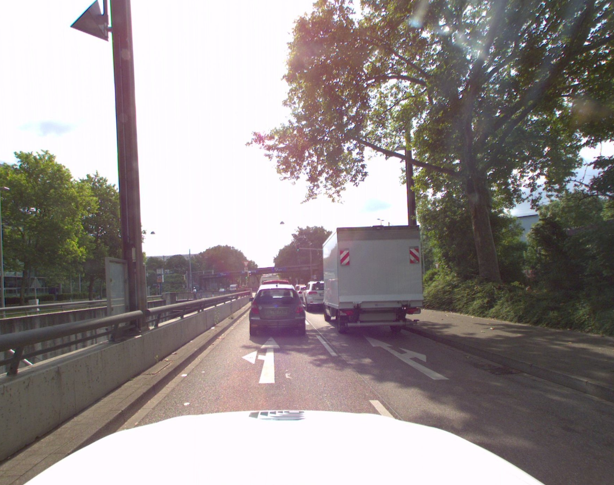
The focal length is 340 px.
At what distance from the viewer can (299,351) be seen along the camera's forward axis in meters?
7.60

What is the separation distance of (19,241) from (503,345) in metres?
37.5

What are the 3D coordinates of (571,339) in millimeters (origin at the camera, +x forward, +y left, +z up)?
(7838, -5686, -2120)

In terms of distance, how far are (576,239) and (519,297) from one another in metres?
2.43

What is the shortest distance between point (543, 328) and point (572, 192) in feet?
11.3

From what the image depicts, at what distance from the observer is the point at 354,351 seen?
7.66 metres

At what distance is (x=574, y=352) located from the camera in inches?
256

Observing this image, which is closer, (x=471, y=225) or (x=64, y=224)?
(x=471, y=225)

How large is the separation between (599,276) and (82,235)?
1590 inches

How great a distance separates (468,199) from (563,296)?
6243mm

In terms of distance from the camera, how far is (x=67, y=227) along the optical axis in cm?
2921

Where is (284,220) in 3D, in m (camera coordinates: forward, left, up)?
(39.06, 2.76, 2.34)

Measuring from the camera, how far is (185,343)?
7.84 meters

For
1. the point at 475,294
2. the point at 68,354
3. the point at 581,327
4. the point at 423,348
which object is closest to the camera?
the point at 68,354

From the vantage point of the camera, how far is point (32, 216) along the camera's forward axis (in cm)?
2833

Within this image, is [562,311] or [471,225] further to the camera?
[471,225]

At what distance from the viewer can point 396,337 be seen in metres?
9.64

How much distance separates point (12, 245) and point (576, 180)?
37791 millimetres

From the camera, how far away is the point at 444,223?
1746 centimetres

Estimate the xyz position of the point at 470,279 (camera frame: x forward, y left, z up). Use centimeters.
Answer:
(1483, -669, -160)

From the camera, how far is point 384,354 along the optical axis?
738 centimetres

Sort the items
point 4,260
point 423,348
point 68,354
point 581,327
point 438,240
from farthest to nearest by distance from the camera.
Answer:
1. point 4,260
2. point 438,240
3. point 581,327
4. point 423,348
5. point 68,354

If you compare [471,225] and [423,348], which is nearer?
[423,348]
